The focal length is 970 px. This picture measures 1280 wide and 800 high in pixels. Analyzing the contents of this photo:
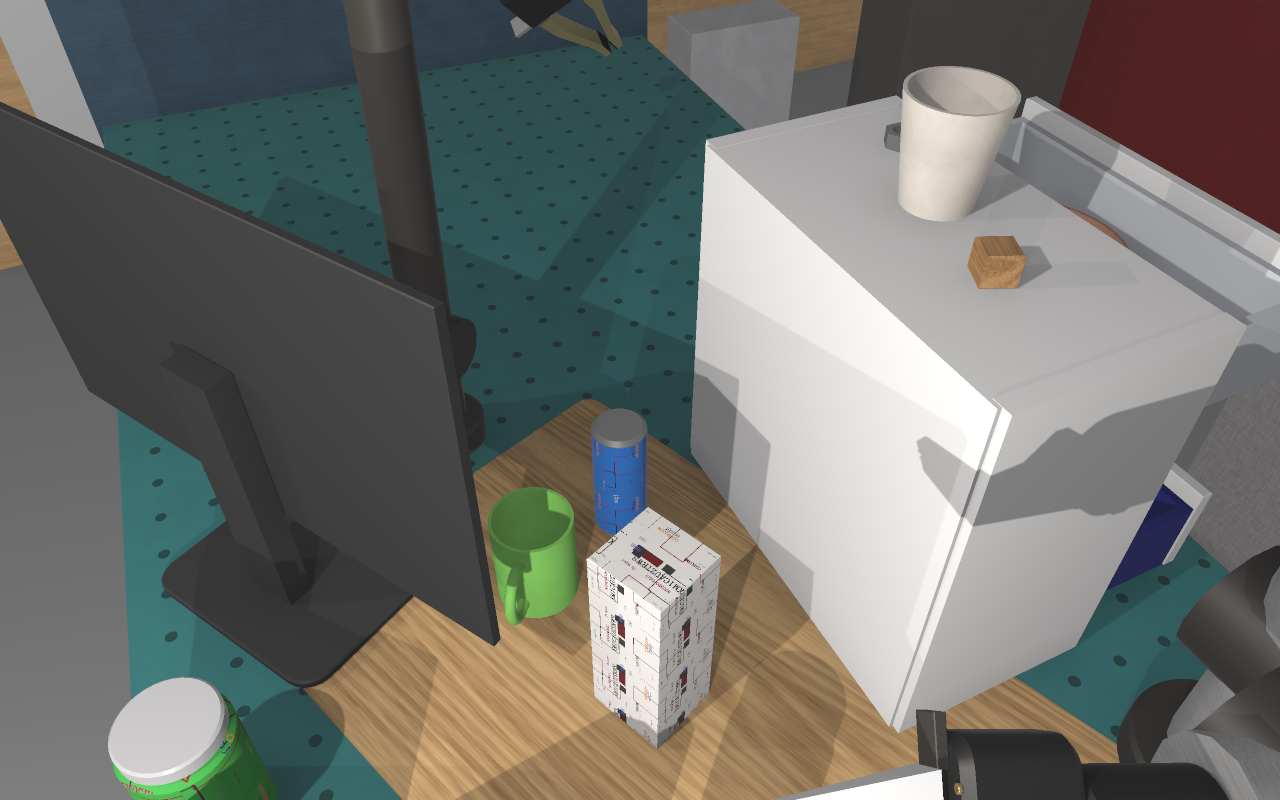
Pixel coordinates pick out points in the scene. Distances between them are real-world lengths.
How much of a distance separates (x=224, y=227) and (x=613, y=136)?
107.2 centimetres

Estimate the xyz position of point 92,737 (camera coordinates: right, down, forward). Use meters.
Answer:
(-0.949, 0.585, 1.678)

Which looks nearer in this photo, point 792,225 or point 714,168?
point 792,225

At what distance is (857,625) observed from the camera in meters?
0.83

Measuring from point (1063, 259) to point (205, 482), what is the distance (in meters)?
0.86

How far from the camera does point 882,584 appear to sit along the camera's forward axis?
30.15 inches

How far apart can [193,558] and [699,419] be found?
52.2cm

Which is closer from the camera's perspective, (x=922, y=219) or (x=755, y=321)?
(x=922, y=219)

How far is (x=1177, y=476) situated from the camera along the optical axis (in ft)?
2.91

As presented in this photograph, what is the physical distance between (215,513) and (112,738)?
1.198ft

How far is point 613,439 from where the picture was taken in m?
0.89

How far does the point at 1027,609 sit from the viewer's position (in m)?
0.78

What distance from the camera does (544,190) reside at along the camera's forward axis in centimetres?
148.5

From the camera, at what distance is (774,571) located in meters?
0.95

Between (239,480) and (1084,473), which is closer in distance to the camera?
(1084,473)

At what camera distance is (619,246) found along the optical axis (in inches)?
53.98

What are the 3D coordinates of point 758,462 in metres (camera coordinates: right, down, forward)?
(0.112, 0.059, 0.913)
